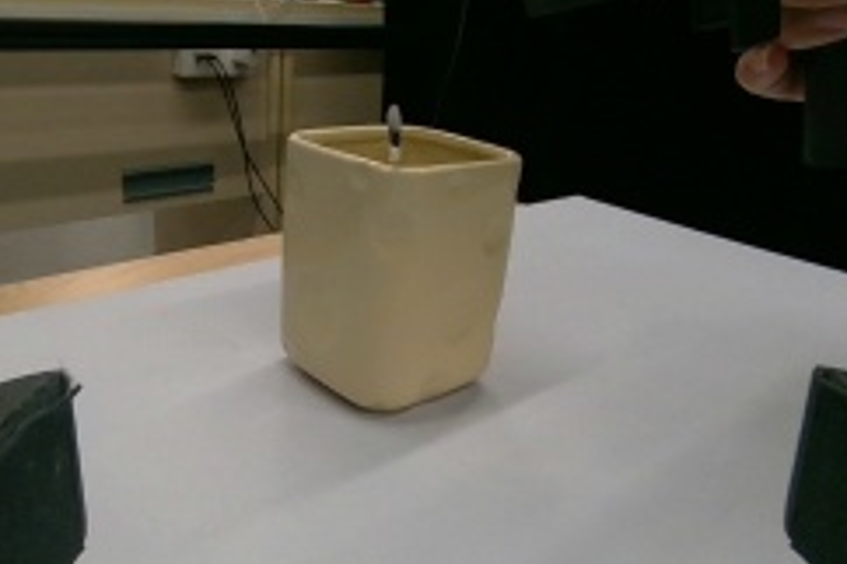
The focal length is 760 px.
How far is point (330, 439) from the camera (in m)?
0.315
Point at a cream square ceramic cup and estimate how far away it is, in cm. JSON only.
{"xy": [397, 225], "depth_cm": 28.8}
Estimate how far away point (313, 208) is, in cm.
31.5
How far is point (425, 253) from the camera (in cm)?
29.7
